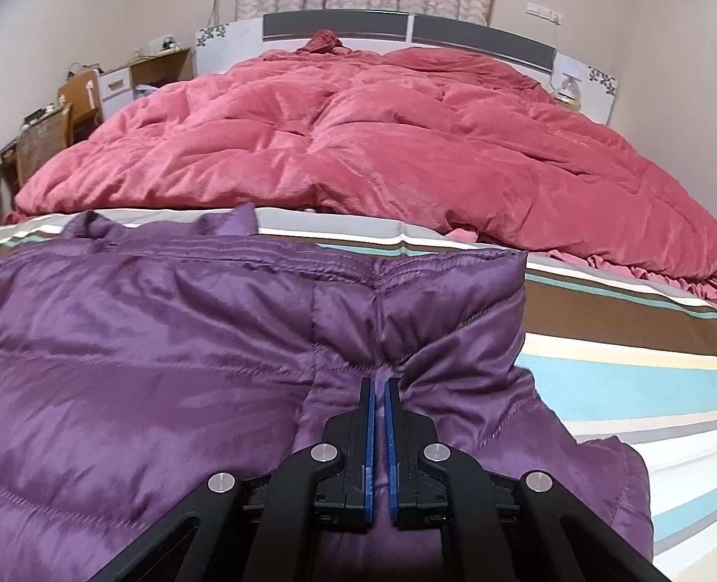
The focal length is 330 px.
**Question:** From this vantage point, how far off is the point at [526, 304] (centimetres)? Number only.
**Answer:** 19.4

**Question:** So how much further back is the point at [560, 296] than the point at [410, 345], then (centimetres)? Number only.
**Answer:** 8.3

**Question:** How much distance separates the camera from the point at [474, 86] (centimetres)? Number only.
**Answer:** 73.7

**Question:** Taking the point at [485, 191] as the closer one, how much farther is the point at [152, 135] (centimetres)? Number only.
**Answer:** 15.1

